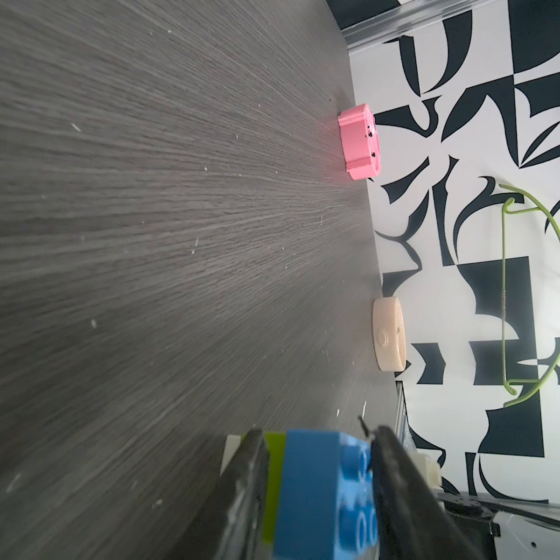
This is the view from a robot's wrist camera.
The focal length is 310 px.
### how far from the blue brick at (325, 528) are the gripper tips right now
Roughly 1.9 cm.

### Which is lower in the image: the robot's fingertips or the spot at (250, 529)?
The spot at (250, 529).

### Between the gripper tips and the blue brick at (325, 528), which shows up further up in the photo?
The gripper tips.

